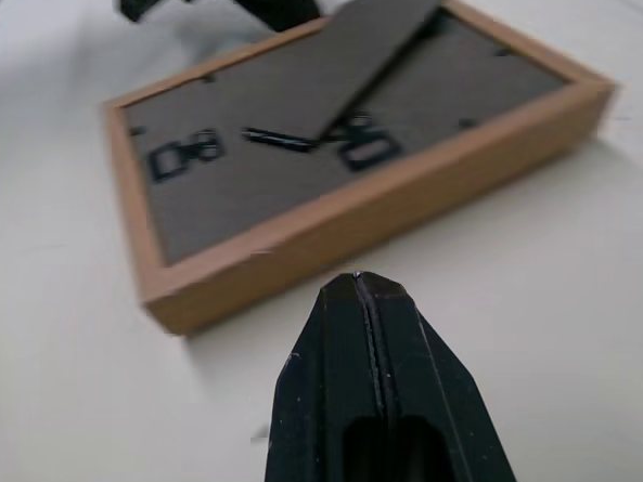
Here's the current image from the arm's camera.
1. Order the spot at pixel (260, 233) and the spot at pixel (137, 125) by distance to the camera: which is closest? Tell me briefly.
Pretty sure it's the spot at pixel (260, 233).
2. is the spot at pixel (295, 420) behind the spot at pixel (331, 133) depth-wise
no
3. Depth check: which is nearer the camera, the spot at pixel (485, 26) or the spot at pixel (478, 134)? Tell me briefly.
That would be the spot at pixel (478, 134).
4. Give me the depth of the spot at pixel (215, 140). Tell me briefly.
About 189 mm from the camera.
5. Report the point-to-point distance between the spot at pixel (485, 26) and the spot at pixel (137, 125). Tell me briefly.
~175 mm
